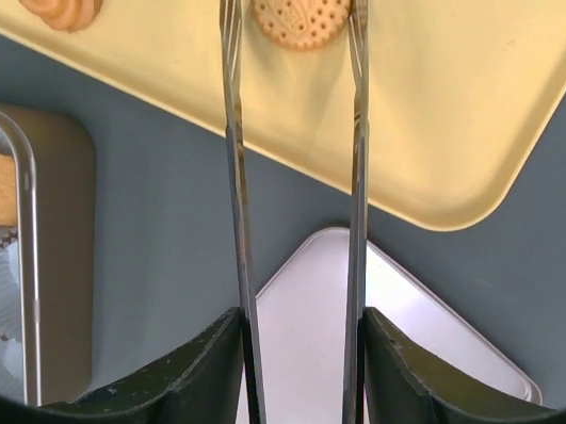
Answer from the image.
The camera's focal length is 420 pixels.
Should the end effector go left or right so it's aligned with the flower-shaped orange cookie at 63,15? Easy: left.
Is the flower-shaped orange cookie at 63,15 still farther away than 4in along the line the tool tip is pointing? yes
